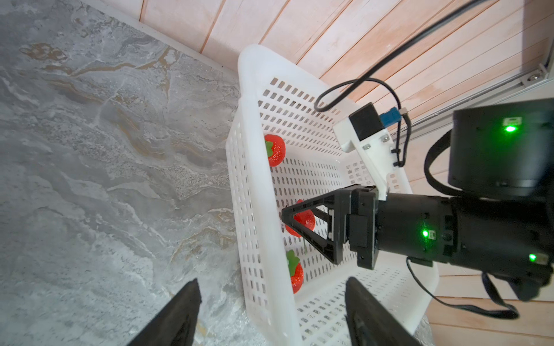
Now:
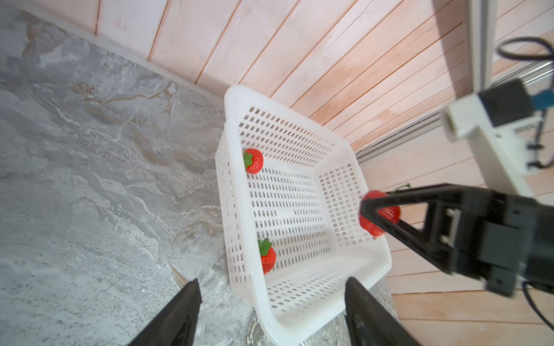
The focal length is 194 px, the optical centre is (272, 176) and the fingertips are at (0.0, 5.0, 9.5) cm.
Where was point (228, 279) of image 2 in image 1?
[243, 302]
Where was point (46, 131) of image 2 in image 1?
out of view
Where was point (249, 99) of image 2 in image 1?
[270, 66]
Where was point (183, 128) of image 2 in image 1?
[184, 109]
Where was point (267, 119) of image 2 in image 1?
[293, 95]
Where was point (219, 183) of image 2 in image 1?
[231, 179]
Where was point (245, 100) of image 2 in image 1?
[265, 68]
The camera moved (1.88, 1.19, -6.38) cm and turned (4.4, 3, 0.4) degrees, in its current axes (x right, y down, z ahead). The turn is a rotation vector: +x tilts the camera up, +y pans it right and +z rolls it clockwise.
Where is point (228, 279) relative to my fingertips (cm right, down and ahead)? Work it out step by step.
In image 1: (243, 302)
Lens distortion: small
With the camera's turn undone = (243, 302) rotated by (-4.4, -3, -0.4) degrees = (232, 326)
Disparity in y = 326 - 279 = 47 px
Pixels from centre = 326 - 176 = 150 px
Depth = (focal length × move down - pixels from centre × move ahead) / disparity = (194 × 1.19 - 150 × (-6.38)) / 47 = (230.86 - (-957)) / 47 = 1187.86 / 47 = 25.3 cm
Right of the camera ≈ -5.7 cm
Down from the camera ≈ 12.5 cm
Offset = (right, down, depth) - fingertips = (-5.7, 12.5, 25.3) - (0.0, 5.0, 9.5) = (-5.7, 7.5, 15.8) cm
Between the fingers? no
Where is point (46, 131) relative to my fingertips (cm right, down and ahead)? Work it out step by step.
In image 1: out of view, so can't triangulate
Depth ≈ 18.5 cm
Right of the camera ≈ -21.6 cm
Down from the camera ≈ -4.1 cm
Offset = (right, down, depth) - fingertips = (-21.6, -4.1, 18.5) - (0.0, 5.0, 9.5) = (-21.6, -9.1, 9.0) cm
Between the fingers? no
